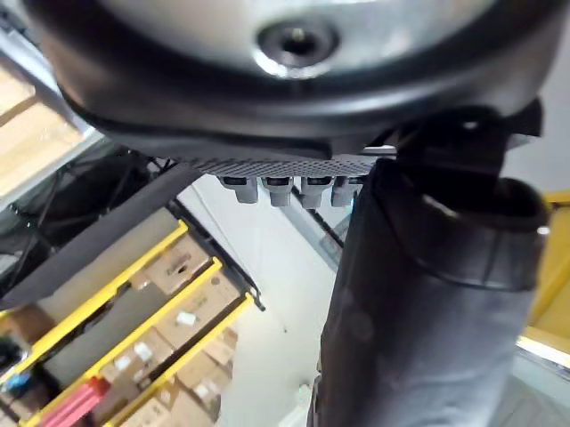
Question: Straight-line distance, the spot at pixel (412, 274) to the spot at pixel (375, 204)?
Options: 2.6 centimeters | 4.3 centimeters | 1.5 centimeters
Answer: 1.5 centimeters

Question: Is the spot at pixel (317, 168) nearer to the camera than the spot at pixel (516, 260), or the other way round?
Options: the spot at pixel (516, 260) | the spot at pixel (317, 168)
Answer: the spot at pixel (516, 260)

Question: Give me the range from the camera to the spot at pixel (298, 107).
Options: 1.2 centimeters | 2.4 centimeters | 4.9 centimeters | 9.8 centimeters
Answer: 4.9 centimeters

